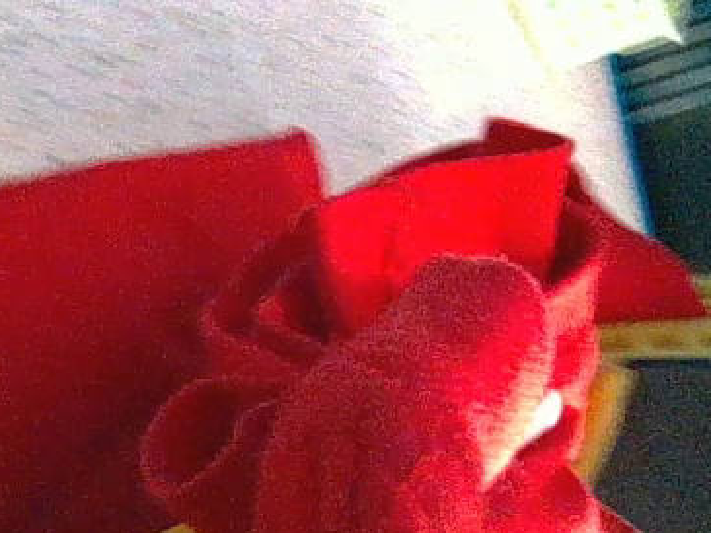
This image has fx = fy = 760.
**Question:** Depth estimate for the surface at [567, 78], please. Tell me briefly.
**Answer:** The depth of the surface at [567, 78] is 58.9 cm.

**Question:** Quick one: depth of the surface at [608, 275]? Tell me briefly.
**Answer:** The z-distance from the camera to the surface at [608, 275] is 20.0 cm.

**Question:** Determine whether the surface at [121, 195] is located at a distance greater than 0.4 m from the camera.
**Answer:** No

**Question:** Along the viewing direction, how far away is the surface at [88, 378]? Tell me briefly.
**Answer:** Along the camera's viewing axis, the surface at [88, 378] is 20.2 cm out.

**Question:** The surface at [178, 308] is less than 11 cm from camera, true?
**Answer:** No

